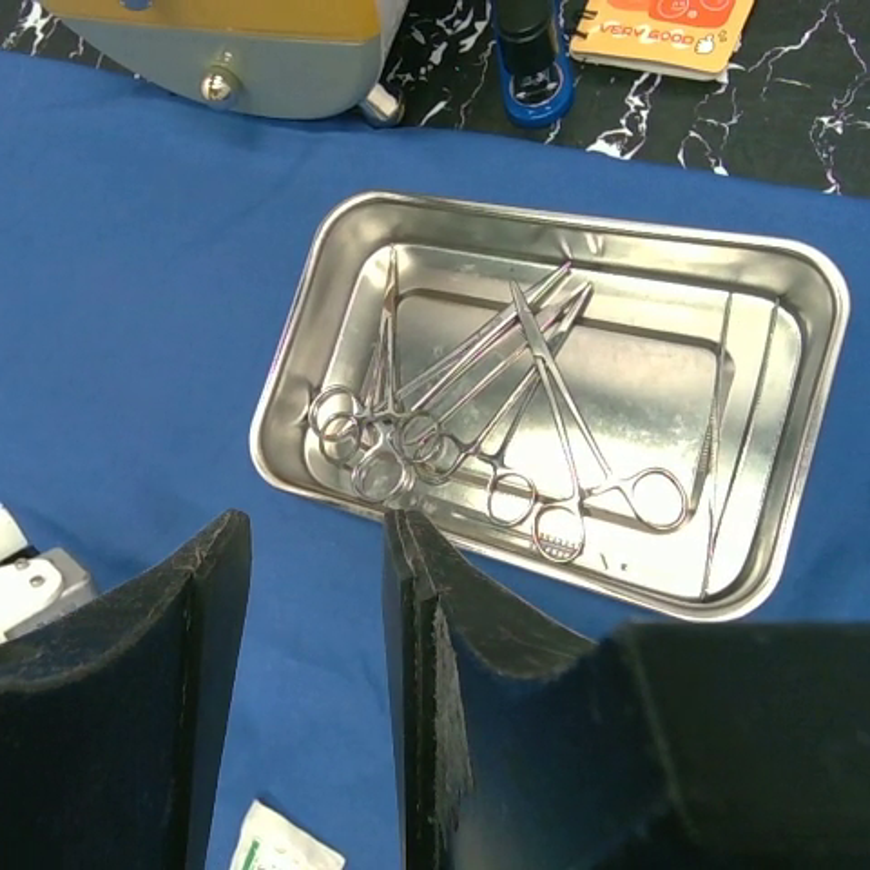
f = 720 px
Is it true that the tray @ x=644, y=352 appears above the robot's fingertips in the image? Yes
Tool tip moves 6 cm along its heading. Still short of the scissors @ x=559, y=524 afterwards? Yes
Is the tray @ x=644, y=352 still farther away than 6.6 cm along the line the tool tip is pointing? Yes
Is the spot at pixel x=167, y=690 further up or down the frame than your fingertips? Down
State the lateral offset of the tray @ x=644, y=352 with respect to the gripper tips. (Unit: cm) Right: 14.9 cm
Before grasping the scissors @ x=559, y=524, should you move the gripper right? Yes
